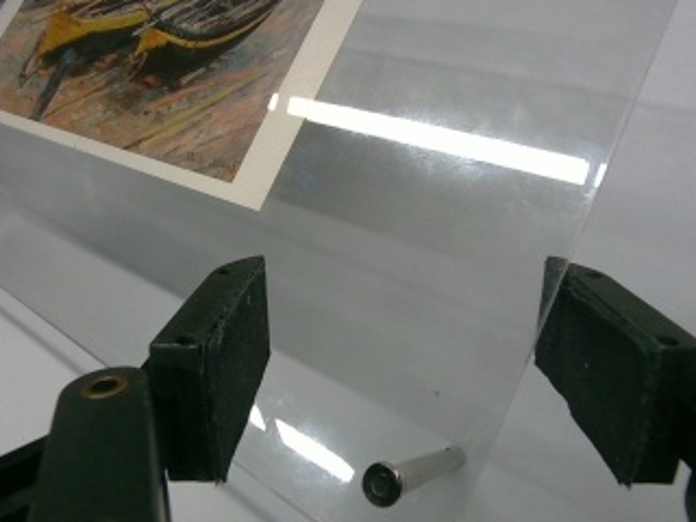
- Which lies at a shorter distance from the camera: the spot at pixel x=377, y=29 or the spot at pixel x=416, y=225?
- the spot at pixel x=416, y=225
- At which pixel can you see any sheet, and how far away, in cm? Don't guess: give "absent" if it isn't shown.
- x=470, y=196, 20.3 cm
